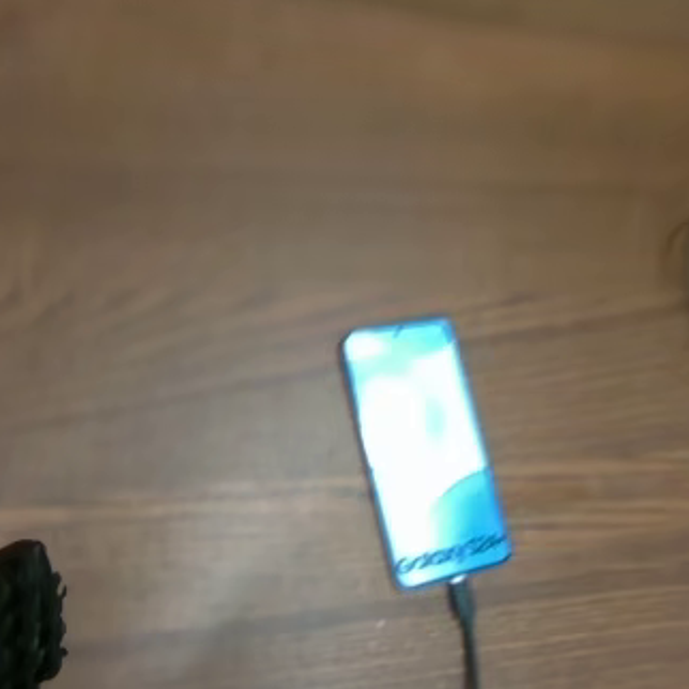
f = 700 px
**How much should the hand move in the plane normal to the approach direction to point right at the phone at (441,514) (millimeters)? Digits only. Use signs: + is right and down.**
[+29, +205]

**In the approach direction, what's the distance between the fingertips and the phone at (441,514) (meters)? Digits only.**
0.253

